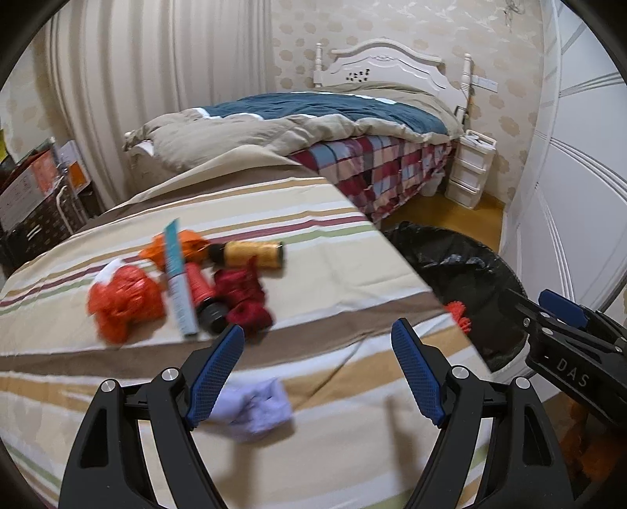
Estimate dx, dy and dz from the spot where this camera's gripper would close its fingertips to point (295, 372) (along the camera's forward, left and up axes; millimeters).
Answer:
(15, 13, -36)

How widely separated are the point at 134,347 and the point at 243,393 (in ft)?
0.366

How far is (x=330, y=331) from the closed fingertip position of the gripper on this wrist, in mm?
42

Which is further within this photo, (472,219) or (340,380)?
(472,219)

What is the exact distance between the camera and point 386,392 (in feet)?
0.439

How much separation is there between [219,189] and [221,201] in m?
0.037

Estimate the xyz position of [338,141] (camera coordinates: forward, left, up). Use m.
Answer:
(0.587, -0.063, 0.327)

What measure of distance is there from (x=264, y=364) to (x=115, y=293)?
0.132 meters

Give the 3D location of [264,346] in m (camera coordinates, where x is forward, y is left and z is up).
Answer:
(0.159, 0.035, -0.059)

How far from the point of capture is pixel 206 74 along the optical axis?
1.411m

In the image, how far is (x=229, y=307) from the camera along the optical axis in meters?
0.168

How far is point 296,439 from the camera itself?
114mm

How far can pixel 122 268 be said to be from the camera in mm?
155

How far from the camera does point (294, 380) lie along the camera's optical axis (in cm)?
14.2

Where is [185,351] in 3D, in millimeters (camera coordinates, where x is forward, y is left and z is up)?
(152, 96, -65)

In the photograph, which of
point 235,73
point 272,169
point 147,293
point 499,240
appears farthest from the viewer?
point 235,73

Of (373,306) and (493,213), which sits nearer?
(373,306)

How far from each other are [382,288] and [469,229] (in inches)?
61.61

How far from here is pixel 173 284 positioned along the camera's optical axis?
164 millimetres

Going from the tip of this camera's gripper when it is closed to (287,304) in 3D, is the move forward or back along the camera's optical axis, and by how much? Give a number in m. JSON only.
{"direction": "forward", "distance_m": 0.056}

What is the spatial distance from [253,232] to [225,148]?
0.882 ft

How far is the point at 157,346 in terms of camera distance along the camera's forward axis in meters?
0.152

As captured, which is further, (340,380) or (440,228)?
(440,228)

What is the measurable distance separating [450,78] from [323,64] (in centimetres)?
134.6

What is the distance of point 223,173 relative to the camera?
33.9cm

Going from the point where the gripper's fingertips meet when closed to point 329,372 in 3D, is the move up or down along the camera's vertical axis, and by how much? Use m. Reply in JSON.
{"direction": "down", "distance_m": 0.037}

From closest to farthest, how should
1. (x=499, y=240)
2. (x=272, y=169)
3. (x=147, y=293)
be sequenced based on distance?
(x=147, y=293)
(x=272, y=169)
(x=499, y=240)
